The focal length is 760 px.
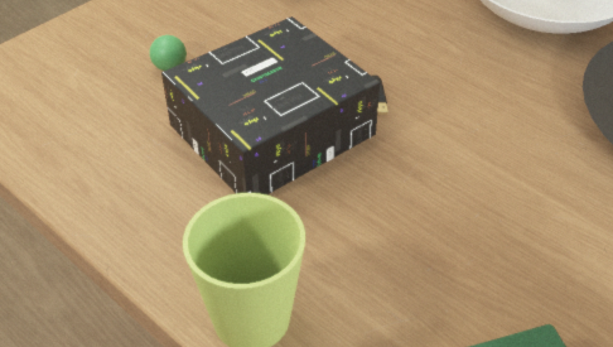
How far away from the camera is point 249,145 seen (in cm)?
56.6

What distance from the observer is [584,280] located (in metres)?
0.553

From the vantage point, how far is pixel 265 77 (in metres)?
0.623

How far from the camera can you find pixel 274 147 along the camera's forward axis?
0.581m

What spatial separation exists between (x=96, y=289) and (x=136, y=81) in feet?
2.170

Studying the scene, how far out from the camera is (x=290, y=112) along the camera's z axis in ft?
1.941

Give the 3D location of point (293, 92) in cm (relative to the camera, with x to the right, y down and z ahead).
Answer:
(-1.1, -6.5, 60.9)

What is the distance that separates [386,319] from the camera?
1.741 feet

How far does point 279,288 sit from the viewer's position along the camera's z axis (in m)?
0.459

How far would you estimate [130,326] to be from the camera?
48.57 inches

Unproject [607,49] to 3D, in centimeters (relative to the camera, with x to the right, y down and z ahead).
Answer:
(28.9, -11.9, 71.5)

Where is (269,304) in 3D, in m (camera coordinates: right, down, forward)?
(-0.023, 0.080, 0.468)

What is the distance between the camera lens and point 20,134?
66.4cm
